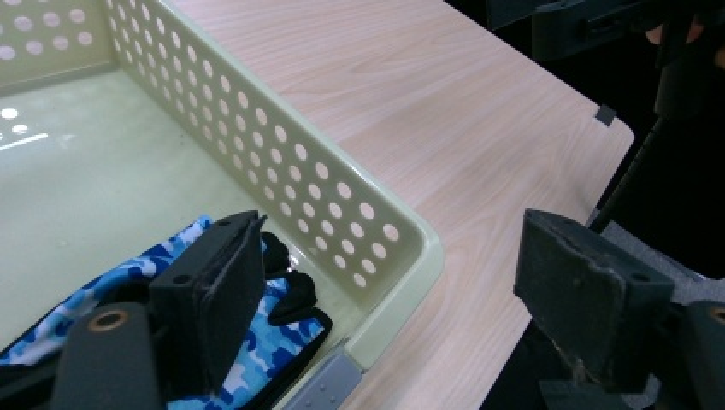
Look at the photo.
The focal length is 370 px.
<question>what is distance of the point at [347, 265] to the camera
Answer in meters. No need to be exact. Digits only.</question>
<answer>0.20</answer>
<question>closer one? the pale yellow perforated basket at [377, 200] / the point at [212, 374]</question>
<answer>point at [212, 374]</answer>
<question>Is the point at [681, 87] nearer than 0.16m to the camera or not? (Y/N)</question>
<answer>N.</answer>
<question>quick check: the point at [544, 197] or the point at [377, 190] closer to cam?</question>
<answer>point at [377, 190]</answer>
